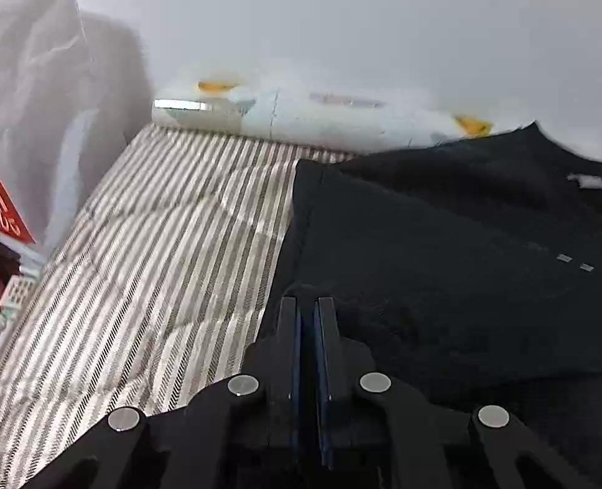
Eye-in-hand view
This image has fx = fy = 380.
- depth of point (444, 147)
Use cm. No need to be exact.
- Along the camera's viewing axis, point (444, 147) is 29 cm out.
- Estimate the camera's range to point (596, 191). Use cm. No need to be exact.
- Measured from the camera, point (596, 191) is 30 cm away.
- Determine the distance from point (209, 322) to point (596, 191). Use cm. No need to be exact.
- Taking depth into account, point (209, 322) and point (596, 191) are 37 cm apart.
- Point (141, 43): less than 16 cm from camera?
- nope
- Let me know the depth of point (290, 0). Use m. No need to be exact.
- Point (290, 0) is at a depth of 0.29 m.
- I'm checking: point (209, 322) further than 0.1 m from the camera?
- yep
